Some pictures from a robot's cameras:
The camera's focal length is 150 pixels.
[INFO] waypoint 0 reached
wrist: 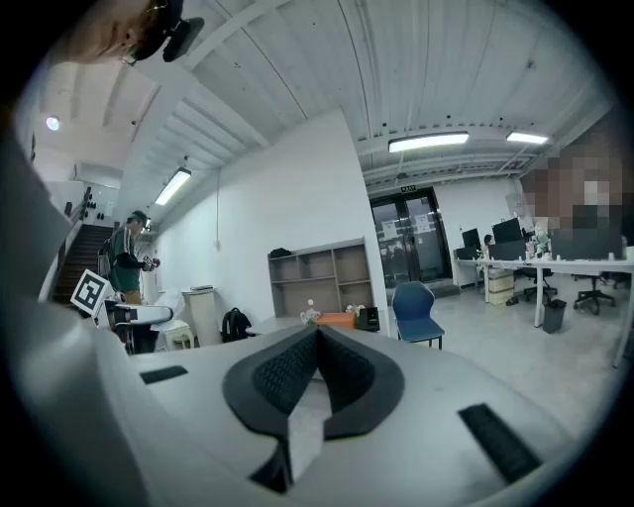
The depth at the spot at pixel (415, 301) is 1.36 m.
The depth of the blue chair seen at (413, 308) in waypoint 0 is 1.35 m.
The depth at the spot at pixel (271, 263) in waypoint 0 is 1.38 m.
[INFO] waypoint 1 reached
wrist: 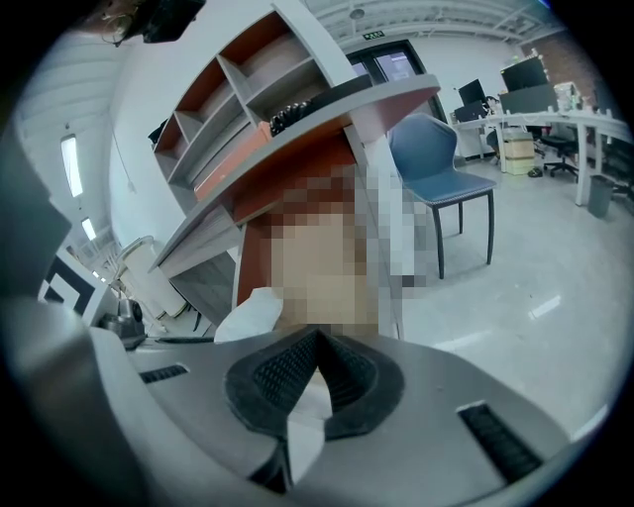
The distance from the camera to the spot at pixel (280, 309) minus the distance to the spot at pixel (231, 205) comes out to -0.08 m.
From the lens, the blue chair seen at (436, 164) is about 0.69 m away.
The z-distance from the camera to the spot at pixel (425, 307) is 0.59 m.
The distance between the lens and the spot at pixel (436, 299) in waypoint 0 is 2.88 m.
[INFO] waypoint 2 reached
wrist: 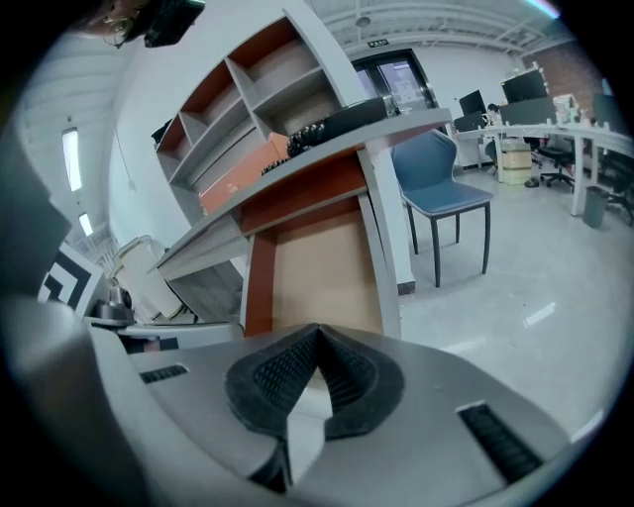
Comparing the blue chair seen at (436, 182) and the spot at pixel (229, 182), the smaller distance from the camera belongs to the spot at pixel (229, 182).
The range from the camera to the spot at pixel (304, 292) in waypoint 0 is 1.34 m.
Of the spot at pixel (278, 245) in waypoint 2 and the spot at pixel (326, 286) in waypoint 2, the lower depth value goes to the spot at pixel (326, 286) in waypoint 2.
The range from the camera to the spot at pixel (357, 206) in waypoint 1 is 0.15 m.
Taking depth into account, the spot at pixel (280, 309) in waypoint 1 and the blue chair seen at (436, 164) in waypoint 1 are 1.09 m apart.
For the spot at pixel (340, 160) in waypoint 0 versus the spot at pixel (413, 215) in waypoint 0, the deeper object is the spot at pixel (413, 215) in waypoint 0.
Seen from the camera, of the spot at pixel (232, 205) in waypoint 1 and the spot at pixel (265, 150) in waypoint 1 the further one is the spot at pixel (232, 205) in waypoint 1.
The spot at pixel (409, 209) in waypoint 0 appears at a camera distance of 3.46 m.
